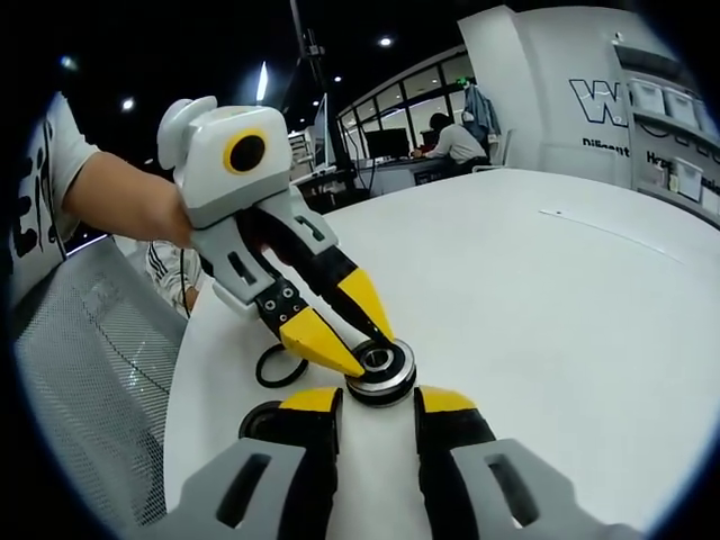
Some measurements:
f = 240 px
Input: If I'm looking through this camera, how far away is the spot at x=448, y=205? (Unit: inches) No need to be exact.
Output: Estimated at 18 inches.
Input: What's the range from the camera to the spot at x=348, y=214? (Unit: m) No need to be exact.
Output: 0.55 metres from the camera.
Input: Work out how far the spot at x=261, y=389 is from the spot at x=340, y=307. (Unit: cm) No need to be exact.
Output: Just about 9 centimetres.
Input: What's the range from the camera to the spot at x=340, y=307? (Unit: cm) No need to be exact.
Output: I'd say 15 centimetres.
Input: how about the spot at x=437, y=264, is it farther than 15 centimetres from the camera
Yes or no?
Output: Yes
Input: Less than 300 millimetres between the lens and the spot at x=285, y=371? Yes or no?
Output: Yes
